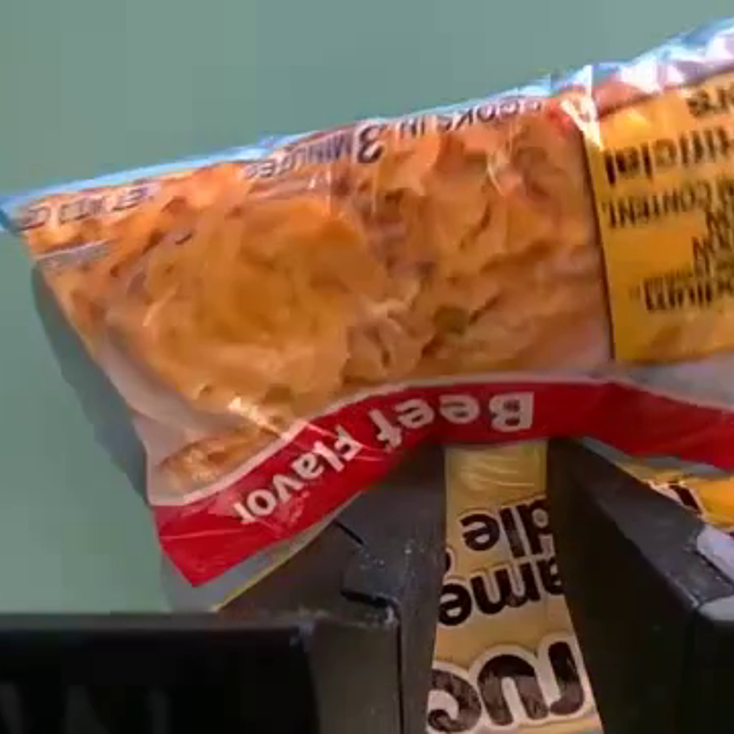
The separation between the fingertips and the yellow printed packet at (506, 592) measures 0.018 m.
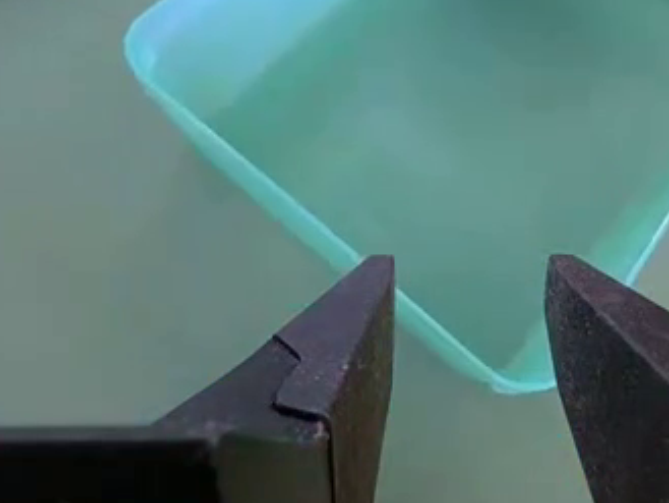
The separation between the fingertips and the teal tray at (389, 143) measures 0.185 m.
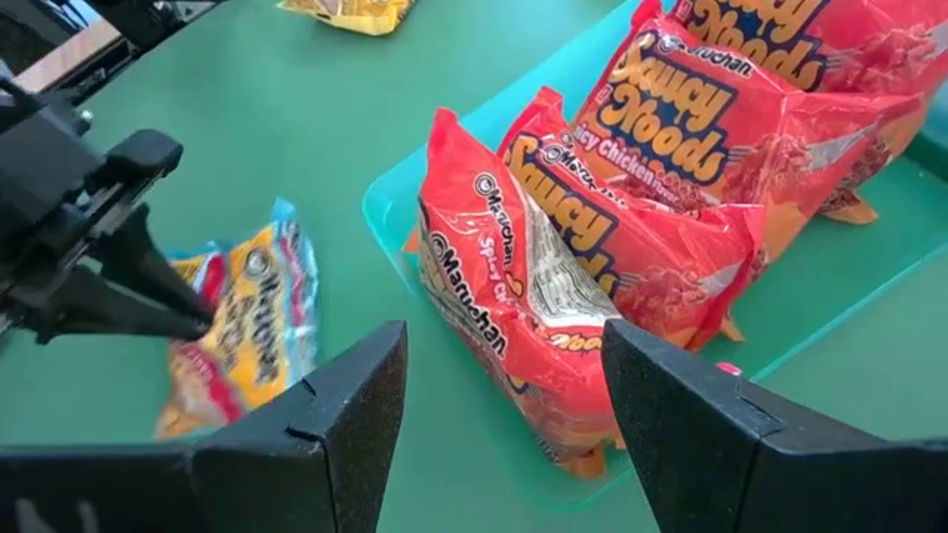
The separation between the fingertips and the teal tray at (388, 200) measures 0.172 m.
